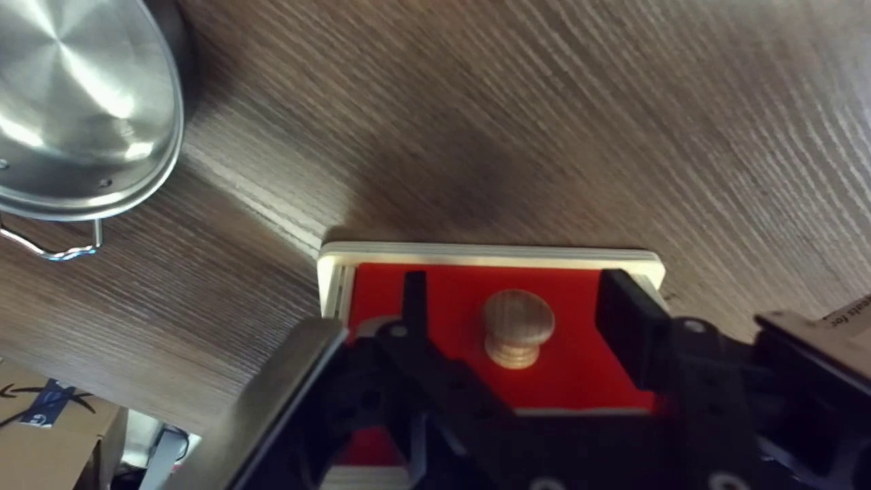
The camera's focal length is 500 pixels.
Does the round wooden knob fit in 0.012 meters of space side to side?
nope

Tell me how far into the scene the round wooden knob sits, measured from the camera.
Roughly 0.18 meters from the viewpoint.

